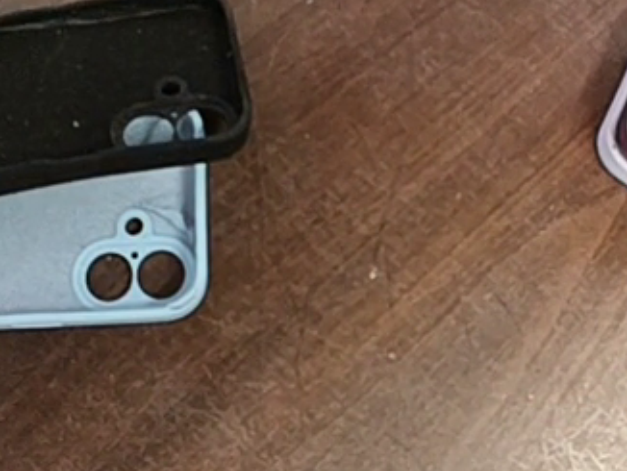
Depth to the surface at 156,2, please. Answer in mm.
Answer:
223
The surface at 68,175 is less than 300 mm from camera, true?
Answer:
yes
Find the distance between the surface at 604,137 and the camera. Answer in mm.
Answer:
233
